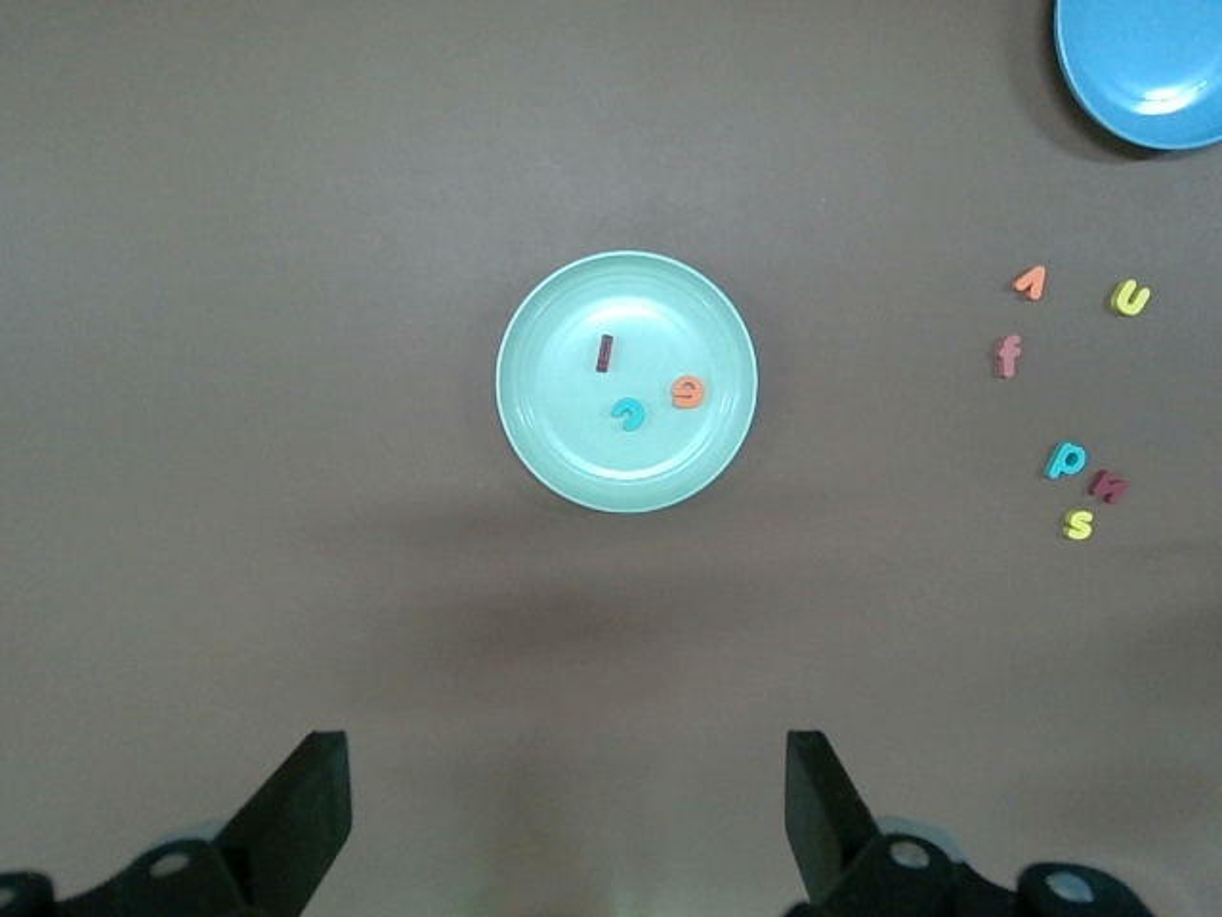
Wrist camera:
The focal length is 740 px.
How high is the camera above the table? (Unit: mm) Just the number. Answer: 586
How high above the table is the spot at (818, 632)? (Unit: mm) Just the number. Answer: 0
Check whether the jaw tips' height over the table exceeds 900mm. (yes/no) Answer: No
